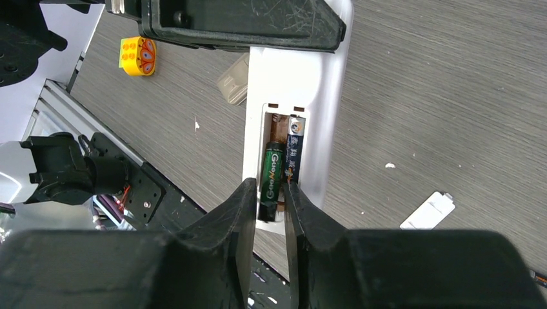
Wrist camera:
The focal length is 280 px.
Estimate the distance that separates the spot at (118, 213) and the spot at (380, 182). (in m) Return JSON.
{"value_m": 0.432}
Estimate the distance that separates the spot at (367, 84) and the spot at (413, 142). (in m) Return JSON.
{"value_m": 0.086}
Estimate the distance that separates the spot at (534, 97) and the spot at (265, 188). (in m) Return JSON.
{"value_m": 0.291}
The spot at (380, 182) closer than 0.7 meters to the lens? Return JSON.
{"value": true}
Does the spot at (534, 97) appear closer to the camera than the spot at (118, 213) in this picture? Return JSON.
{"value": true}
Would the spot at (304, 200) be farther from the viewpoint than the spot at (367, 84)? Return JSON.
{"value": false}
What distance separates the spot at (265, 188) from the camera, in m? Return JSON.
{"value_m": 0.150}
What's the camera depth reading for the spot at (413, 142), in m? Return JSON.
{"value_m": 0.307}
